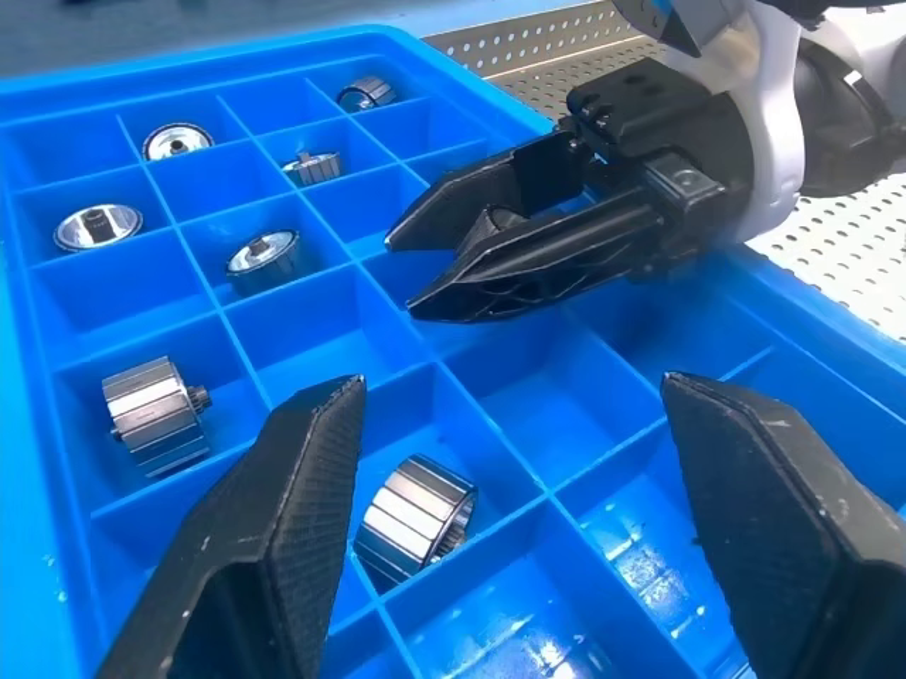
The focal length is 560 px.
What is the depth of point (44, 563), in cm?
11.7
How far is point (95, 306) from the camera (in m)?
0.229
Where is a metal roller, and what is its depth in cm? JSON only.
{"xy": [416, 517], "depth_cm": 17.0}
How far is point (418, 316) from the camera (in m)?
0.187
